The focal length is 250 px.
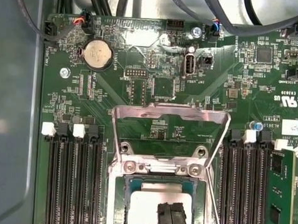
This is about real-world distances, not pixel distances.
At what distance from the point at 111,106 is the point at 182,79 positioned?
5.6 cm

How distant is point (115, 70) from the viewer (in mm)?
182

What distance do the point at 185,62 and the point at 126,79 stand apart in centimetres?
4.4

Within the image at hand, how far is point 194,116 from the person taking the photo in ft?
0.593

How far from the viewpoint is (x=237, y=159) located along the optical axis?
177mm

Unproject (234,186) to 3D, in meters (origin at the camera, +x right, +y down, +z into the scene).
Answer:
(0.062, 0.053, 0.177)

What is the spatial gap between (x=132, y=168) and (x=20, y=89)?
0.294 ft

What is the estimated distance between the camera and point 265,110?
7.15 inches

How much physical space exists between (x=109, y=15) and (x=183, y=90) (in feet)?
0.271

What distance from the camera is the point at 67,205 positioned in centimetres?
17.7

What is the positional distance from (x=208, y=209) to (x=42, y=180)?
120mm

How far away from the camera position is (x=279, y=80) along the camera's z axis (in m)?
0.182

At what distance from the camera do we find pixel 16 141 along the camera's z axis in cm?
15.7

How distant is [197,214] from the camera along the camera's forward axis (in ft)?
0.585

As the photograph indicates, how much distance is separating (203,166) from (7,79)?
13.8 cm

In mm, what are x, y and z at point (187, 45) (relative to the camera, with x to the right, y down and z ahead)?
(28, -49, 183)

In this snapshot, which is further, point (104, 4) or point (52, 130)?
point (104, 4)

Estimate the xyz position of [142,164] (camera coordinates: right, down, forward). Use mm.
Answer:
(-4, 36, 174)

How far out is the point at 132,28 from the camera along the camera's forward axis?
18.3 cm

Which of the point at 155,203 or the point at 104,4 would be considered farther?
the point at 104,4
